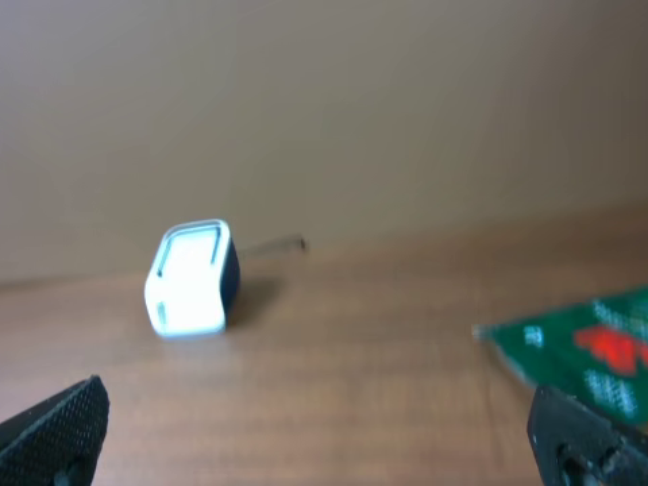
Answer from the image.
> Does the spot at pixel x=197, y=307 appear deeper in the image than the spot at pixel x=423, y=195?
No.
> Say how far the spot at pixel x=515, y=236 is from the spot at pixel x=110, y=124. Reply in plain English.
55.7 cm or so.
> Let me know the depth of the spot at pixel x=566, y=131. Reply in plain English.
Estimated at 54.7 cm.
